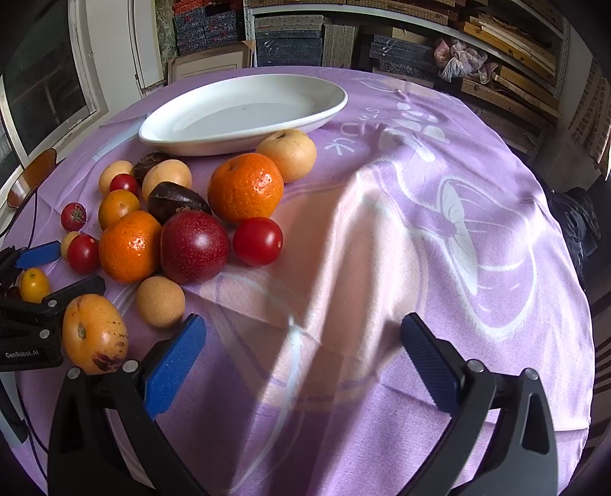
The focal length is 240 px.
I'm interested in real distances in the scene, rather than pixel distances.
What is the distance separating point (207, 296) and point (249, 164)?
0.273ft

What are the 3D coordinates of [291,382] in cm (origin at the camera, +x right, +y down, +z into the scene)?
(-0.6, 6.3, 10.0)

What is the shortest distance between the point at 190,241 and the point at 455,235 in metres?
0.180

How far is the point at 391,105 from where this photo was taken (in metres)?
0.314

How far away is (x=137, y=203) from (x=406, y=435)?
22.8 cm

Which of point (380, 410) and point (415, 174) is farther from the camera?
point (415, 174)

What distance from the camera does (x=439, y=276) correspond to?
5.21 inches

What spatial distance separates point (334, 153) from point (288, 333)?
174 millimetres

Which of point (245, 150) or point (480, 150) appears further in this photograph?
point (480, 150)

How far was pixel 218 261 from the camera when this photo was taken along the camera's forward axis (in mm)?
118

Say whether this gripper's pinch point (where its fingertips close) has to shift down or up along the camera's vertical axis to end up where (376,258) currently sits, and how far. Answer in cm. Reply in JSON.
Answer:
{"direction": "up", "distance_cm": 3.2}

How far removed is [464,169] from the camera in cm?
21.5

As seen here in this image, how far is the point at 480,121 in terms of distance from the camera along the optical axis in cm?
35.6

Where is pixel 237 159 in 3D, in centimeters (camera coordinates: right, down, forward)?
(-4.2, -5.8, 13.9)

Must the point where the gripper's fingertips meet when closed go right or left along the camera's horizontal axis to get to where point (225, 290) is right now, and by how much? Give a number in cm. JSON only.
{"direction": "left", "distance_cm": 4.6}

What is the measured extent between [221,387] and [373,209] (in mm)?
139

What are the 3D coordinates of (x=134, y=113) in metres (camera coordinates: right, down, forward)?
(-0.411, -0.336, 0.386)

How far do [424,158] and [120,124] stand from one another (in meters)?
0.592

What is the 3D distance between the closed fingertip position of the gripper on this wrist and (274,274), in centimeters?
3.0

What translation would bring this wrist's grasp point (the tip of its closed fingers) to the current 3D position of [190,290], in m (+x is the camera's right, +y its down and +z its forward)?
(-0.070, -0.012, 0.001)

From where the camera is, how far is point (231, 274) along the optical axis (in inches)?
5.42

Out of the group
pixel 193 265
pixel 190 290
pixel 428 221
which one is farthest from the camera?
pixel 428 221

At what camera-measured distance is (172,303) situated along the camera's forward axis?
105 mm

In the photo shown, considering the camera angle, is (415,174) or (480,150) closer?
(415,174)

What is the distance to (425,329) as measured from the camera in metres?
0.089

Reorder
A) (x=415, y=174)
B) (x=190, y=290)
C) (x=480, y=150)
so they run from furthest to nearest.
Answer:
1. (x=480, y=150)
2. (x=415, y=174)
3. (x=190, y=290)

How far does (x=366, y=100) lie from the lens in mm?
322
